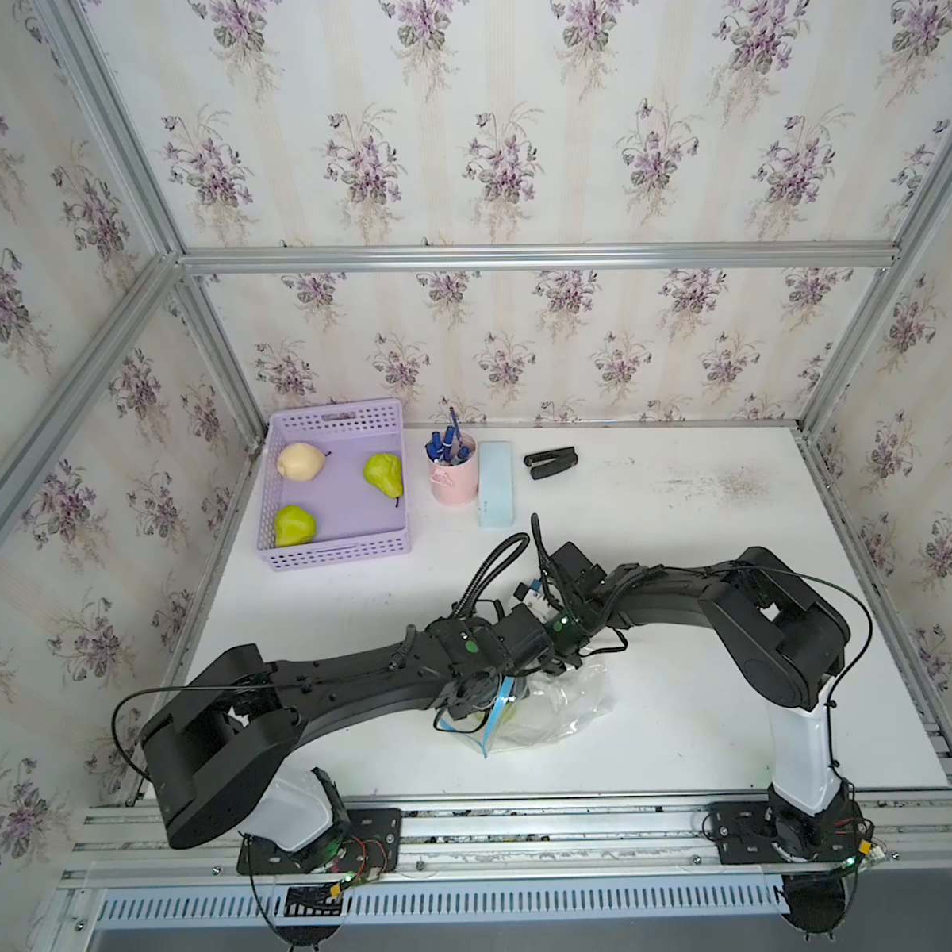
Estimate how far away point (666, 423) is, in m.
1.275
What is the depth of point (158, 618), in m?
0.933
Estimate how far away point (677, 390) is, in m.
1.222
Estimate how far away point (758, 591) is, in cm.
58.9
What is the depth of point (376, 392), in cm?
120.1
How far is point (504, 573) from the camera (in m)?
0.778
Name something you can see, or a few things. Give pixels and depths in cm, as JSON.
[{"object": "black stapler", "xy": [551, 461], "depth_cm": 113.4}, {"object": "blue pens bundle", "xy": [450, 447], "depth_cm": 107.4}]
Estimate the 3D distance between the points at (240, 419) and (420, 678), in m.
0.879
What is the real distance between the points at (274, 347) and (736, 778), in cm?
107.7
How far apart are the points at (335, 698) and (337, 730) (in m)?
0.051
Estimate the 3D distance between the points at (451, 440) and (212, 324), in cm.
47.0
